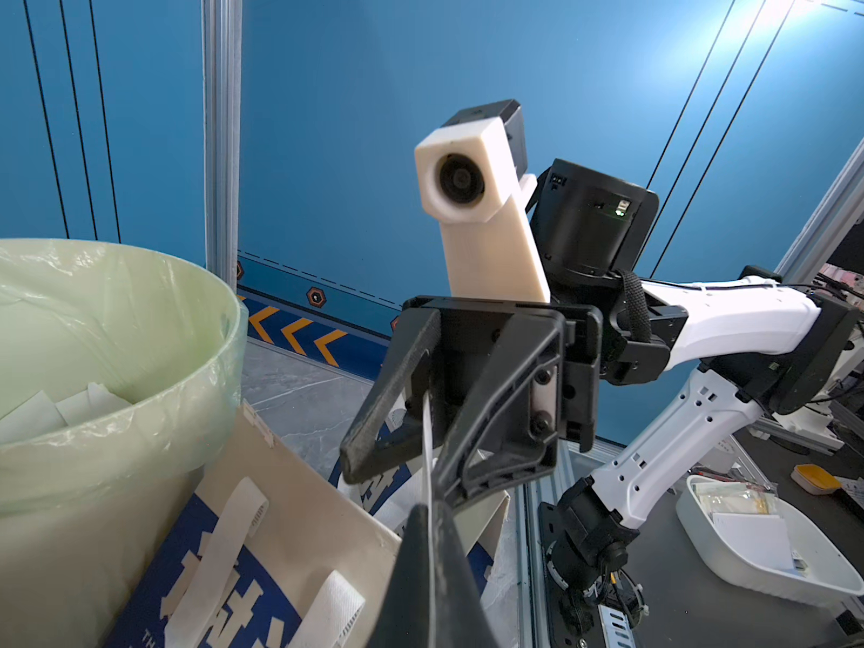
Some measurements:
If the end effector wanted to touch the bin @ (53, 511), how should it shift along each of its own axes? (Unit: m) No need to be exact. left 0.21 meters, down 0.09 meters, forward 0.07 meters
